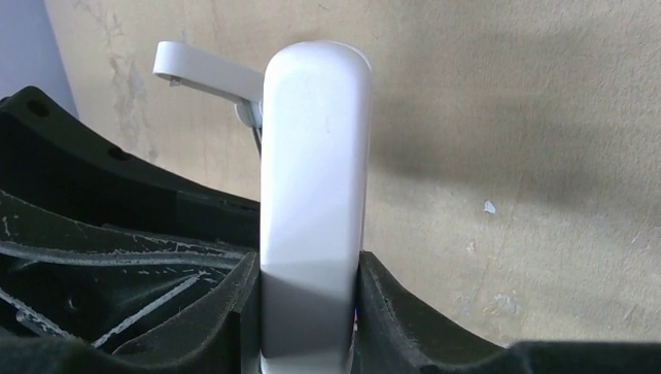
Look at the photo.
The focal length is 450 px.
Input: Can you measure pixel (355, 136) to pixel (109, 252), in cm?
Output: 9.0
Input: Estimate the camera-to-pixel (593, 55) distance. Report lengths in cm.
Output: 14.7
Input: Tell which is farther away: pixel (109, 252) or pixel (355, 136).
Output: pixel (109, 252)
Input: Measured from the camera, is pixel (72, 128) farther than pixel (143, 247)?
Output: Yep
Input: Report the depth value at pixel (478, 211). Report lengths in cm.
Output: 19.5
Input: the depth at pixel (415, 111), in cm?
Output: 20.3
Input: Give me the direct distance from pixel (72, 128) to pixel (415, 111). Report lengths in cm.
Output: 14.2
